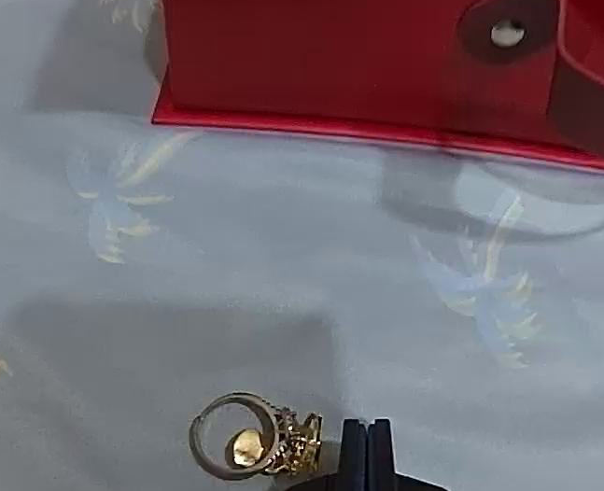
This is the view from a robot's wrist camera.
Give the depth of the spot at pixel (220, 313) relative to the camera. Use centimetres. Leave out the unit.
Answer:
14.4
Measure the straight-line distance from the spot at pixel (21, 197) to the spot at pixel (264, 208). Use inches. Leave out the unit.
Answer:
2.9
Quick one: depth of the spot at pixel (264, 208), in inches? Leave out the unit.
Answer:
6.4
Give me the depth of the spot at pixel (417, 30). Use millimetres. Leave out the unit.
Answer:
148
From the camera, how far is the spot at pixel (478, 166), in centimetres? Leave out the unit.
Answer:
17.8
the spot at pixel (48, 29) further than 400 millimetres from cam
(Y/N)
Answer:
N
